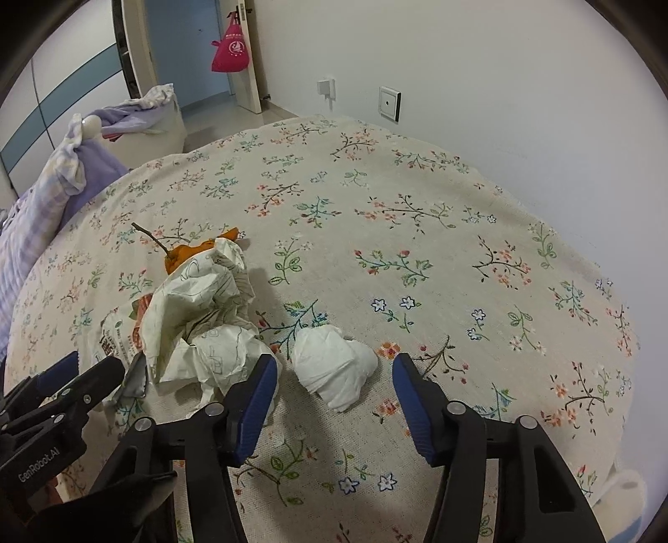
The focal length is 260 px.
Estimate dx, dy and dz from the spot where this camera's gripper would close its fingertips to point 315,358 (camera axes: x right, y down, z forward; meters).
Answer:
(-0.011, -0.006, -0.011)

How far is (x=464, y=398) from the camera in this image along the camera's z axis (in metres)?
0.115

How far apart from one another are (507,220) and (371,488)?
0.741 ft

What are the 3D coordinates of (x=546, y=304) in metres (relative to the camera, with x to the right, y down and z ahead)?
(0.153, 0.008, 0.141)

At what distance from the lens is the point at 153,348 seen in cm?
10.2

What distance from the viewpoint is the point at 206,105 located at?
2273mm

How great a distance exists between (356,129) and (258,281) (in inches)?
10.77

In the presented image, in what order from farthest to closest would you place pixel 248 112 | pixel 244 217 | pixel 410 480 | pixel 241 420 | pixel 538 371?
pixel 248 112
pixel 244 217
pixel 538 371
pixel 410 480
pixel 241 420

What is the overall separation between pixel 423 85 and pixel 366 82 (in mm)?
242

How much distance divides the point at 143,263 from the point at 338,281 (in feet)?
0.584

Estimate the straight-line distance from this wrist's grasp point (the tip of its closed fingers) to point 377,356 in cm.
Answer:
2.2

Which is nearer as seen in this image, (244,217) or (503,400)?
(503,400)

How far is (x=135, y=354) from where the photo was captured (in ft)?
0.414

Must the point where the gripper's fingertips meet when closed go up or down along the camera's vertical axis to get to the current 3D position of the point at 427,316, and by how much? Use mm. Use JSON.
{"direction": "up", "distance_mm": 23}

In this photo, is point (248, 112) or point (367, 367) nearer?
point (367, 367)

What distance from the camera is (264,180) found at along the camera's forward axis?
243 mm

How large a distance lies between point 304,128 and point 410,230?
0.771 feet

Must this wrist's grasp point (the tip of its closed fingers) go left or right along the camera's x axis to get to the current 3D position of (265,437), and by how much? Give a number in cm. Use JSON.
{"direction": "left", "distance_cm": 3.6}

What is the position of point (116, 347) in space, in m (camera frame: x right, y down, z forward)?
(-0.153, 0.038, 0.129)

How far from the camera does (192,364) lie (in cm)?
10.4

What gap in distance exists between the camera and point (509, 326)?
0.442 feet

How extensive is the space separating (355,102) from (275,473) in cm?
90.5

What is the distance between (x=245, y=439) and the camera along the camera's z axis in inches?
2.69

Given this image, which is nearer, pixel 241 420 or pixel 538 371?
pixel 241 420

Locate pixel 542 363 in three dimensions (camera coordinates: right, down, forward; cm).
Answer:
(12.9, 4.3, 11.7)

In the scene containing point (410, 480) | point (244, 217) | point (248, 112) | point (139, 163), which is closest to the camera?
point (410, 480)

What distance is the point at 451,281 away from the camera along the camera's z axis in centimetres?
15.8
